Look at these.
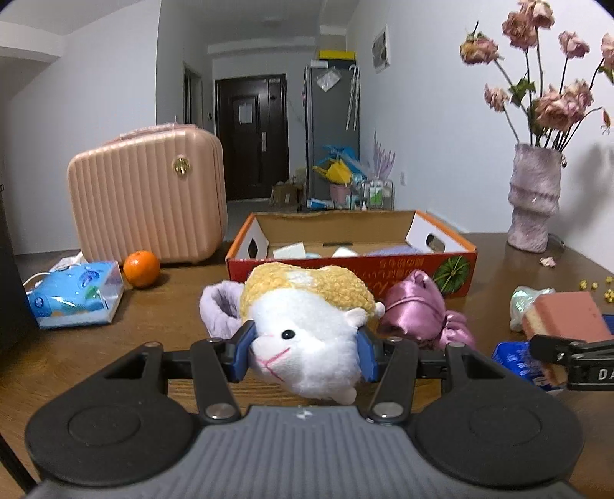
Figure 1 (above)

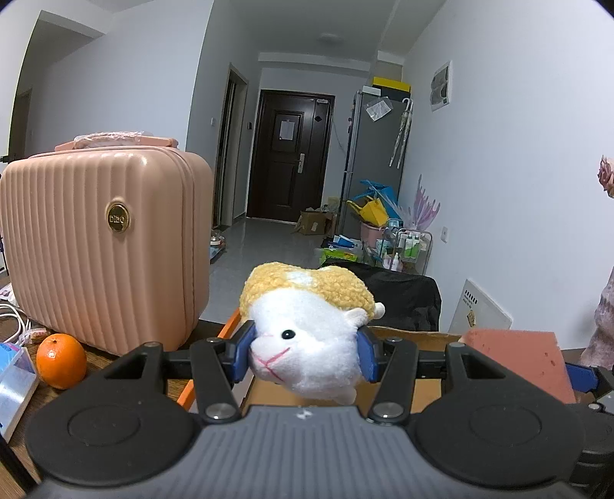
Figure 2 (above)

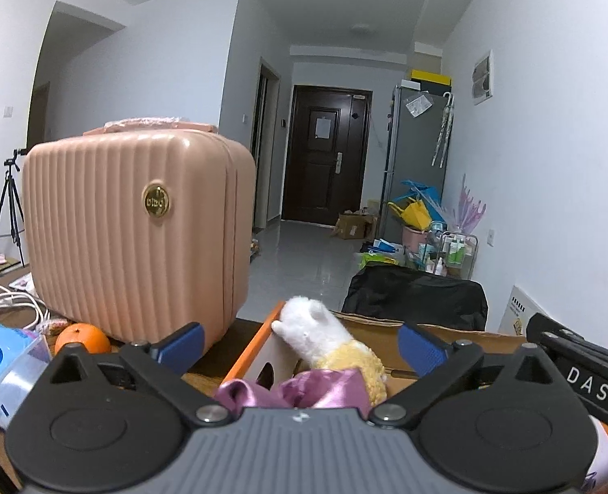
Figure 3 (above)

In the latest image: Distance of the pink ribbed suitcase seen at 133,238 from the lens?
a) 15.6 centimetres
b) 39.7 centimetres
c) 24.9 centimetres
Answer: c) 24.9 centimetres
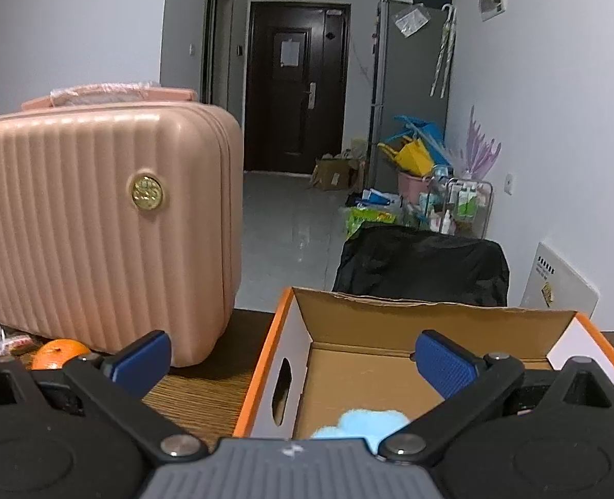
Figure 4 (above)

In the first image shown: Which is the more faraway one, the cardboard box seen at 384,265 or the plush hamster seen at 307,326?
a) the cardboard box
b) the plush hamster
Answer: a) the cardboard box
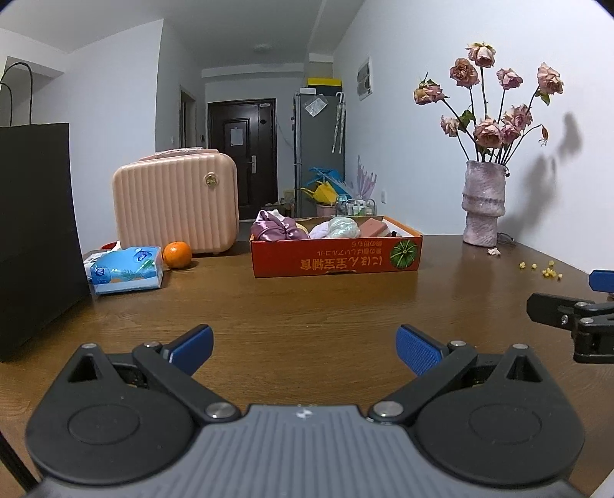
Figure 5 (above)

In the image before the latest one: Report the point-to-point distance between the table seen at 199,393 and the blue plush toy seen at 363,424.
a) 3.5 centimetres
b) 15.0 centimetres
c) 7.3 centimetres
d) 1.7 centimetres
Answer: b) 15.0 centimetres
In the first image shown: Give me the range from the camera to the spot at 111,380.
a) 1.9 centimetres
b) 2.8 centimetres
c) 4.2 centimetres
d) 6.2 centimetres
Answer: d) 6.2 centimetres
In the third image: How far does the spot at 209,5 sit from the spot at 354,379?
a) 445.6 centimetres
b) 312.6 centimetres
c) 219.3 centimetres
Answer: b) 312.6 centimetres
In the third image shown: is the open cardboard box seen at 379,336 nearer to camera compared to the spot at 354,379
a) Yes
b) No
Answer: b) No
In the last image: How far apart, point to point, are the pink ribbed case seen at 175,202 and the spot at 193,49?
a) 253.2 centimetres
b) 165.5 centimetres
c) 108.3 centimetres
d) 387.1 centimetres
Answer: d) 387.1 centimetres
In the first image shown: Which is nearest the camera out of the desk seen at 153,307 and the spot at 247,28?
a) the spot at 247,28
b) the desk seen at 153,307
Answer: b) the desk seen at 153,307
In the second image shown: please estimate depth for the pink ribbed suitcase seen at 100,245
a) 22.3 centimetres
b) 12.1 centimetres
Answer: a) 22.3 centimetres
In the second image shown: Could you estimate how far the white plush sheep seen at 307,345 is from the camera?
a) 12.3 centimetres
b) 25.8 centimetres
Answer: a) 12.3 centimetres
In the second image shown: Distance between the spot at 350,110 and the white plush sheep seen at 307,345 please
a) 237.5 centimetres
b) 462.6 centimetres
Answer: b) 462.6 centimetres
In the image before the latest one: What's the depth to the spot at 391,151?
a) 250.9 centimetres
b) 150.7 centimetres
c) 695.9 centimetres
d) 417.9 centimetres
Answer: a) 250.9 centimetres
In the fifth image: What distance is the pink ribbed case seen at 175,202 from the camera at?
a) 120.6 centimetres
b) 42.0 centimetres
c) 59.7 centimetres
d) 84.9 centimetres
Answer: c) 59.7 centimetres
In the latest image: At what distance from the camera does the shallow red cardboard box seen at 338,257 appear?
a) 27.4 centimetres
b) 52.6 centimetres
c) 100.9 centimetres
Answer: b) 52.6 centimetres
